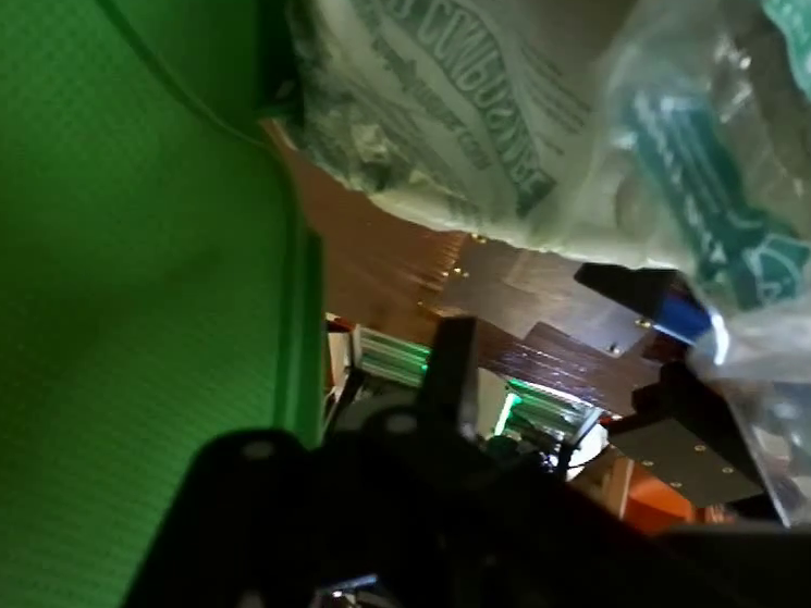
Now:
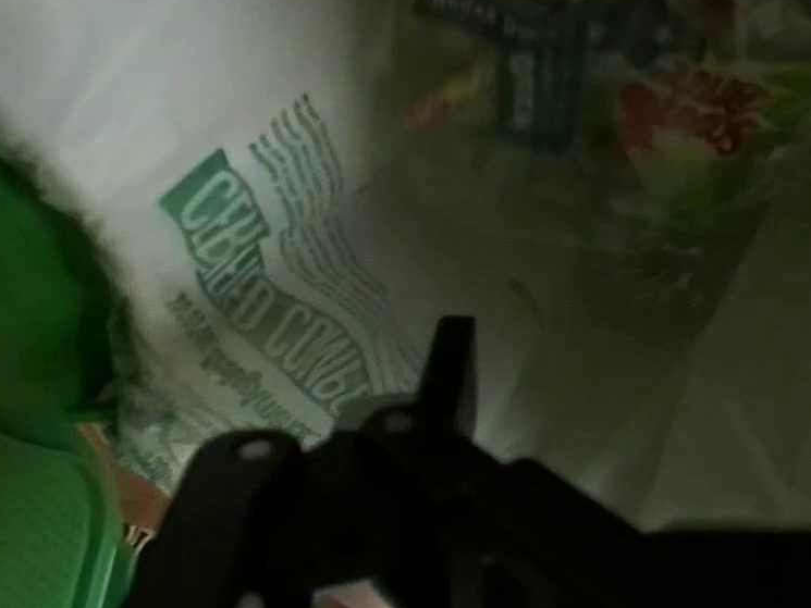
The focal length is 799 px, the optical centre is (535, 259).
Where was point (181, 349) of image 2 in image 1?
[354, 30]
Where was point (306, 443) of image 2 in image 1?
[455, 132]
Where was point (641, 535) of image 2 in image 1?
on the gripper
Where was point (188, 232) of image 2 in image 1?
out of view
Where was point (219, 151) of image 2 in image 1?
out of view
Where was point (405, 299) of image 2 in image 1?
[523, 0]
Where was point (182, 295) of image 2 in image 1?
out of view
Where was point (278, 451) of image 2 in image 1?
on the gripper
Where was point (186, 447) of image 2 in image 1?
[362, 130]
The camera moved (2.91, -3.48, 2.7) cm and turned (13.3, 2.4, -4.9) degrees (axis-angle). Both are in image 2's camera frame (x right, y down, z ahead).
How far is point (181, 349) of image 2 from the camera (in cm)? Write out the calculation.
In image 1: (354, 30)
Lens distortion: small
Without the rotation = (354, 30) rotated by (-13.3, -2.4, 4.9) degrees = (338, 205)
Disparity in x = 338 - 181 = 157 px
Pixels from centre = 338 - 535 = -197 px
Depth = (focal length * move right - pixels from centre * move ahead) / disparity = (799 * 2.91 - (-197) * 2.7) / 157 = (2325.09 - (-531.9)) / 157 = 2856.99 / 157 = 18.2 cm
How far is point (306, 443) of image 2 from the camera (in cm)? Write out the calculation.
In image 1: (455, 132)
Lens distortion: small
Without the rotation = (455, 132) rotated by (-13.3, -2.4, 4.9) degrees = (425, 311)
Disparity in y = 311 - 443 = -132 px
Pixels from centre = 311 - 259 = 52 px
Depth = (focal length * move down - pixels from centre * move ahead) / disparity = (799 * (-3.48) - 52 * 2.7) / (-132) = (-2780.52 - 140.4) / (-132) = -2920.92 / (-132) = 22.1 cm
